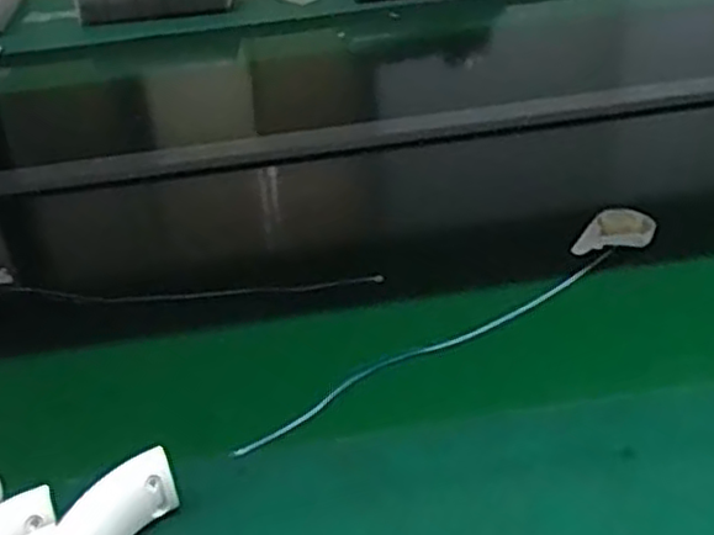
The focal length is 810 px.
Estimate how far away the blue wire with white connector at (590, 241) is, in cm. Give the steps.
Edge pixels: (231, 454), (652, 219)
Real span: about 33.9 cm
Apparent span = sqrt((652 - 231)^2 + (454 - 219)^2) = 482 px
Distance = focal length * real span / apparent span = 810 * 33.9 / 482 = 57.0 cm
